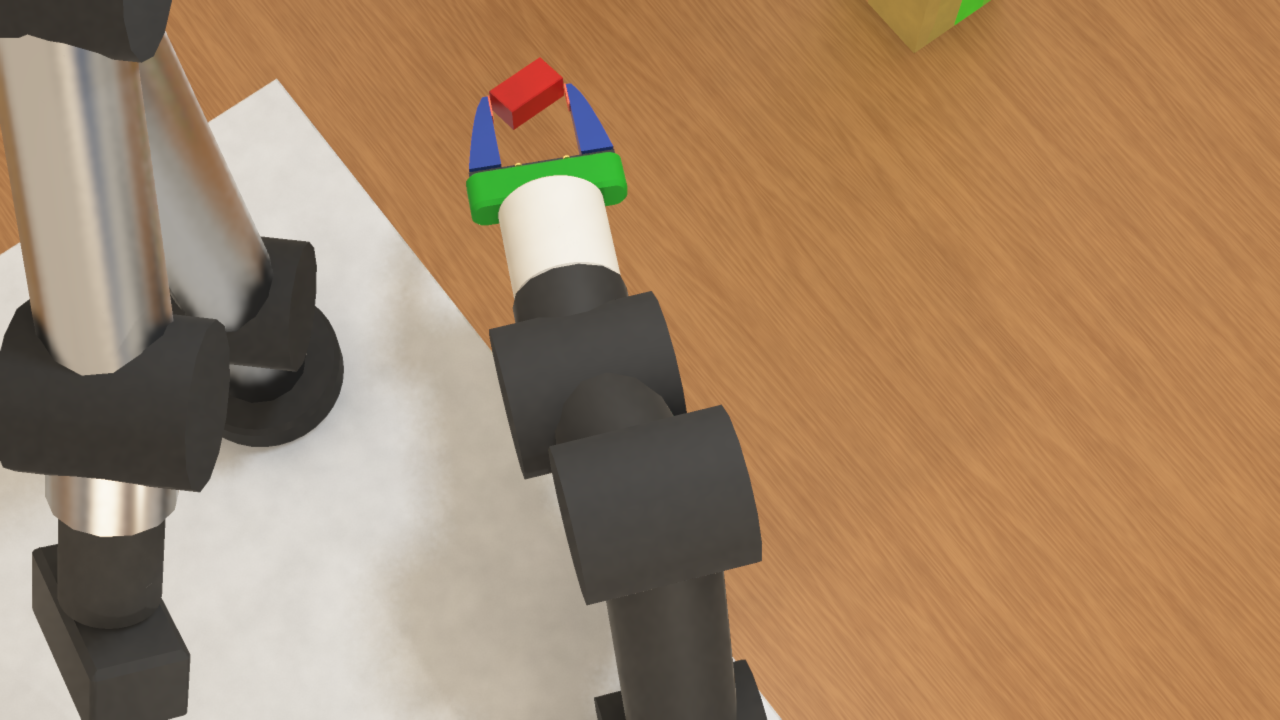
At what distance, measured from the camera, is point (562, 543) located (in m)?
1.622

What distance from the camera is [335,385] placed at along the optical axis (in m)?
1.637

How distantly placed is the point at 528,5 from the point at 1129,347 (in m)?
0.889

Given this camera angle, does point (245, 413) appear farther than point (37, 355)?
Yes

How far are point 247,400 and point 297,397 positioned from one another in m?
0.038

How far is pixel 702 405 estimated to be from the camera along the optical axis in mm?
2549

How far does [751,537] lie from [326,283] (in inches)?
22.56

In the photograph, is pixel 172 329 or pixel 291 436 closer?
pixel 172 329

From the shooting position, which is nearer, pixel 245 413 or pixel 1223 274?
pixel 245 413

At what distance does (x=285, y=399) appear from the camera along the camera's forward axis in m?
1.624

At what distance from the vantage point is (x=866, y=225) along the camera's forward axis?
263.9 centimetres

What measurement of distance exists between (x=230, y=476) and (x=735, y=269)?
42.93 inches

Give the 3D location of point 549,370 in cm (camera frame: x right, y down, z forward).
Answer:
(-5.7, 0.7, 132.1)

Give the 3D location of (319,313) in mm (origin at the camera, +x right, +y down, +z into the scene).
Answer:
(-253, -37, 1651)

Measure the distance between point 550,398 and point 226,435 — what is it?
0.413m

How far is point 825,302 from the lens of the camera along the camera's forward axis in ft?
8.531

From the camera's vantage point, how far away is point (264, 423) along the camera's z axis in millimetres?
1617

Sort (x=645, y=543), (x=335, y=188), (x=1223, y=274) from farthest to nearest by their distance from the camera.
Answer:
(x=1223, y=274)
(x=335, y=188)
(x=645, y=543)

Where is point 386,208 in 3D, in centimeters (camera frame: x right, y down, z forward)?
(-31.9, -19.1, 263.8)

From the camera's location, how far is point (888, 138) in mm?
2683

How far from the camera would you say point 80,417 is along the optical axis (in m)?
1.093

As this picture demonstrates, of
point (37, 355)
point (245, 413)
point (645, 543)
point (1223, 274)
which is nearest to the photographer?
point (37, 355)

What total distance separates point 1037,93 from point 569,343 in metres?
1.527
